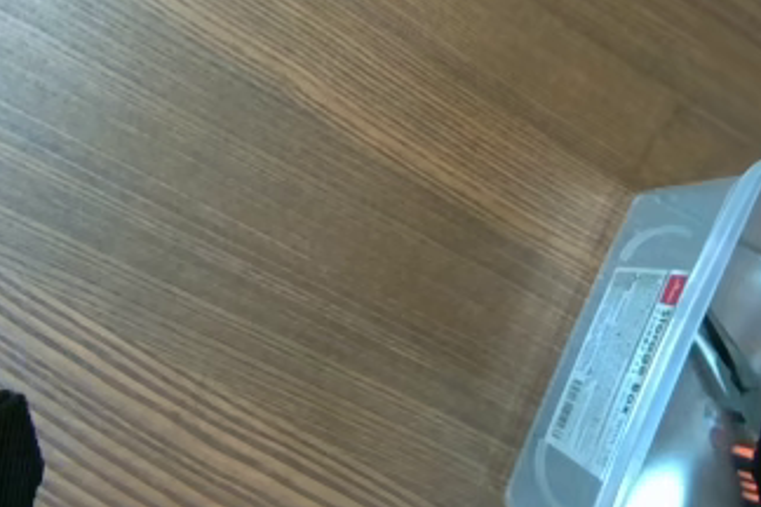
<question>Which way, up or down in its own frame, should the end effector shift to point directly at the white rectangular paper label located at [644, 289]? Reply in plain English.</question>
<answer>Move the gripper down.</answer>
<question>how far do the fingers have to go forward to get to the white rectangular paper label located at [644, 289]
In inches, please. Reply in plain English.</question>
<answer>It's 7.0 inches.</answer>
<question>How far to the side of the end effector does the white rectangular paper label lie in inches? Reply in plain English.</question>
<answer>3.8 inches right.</answer>
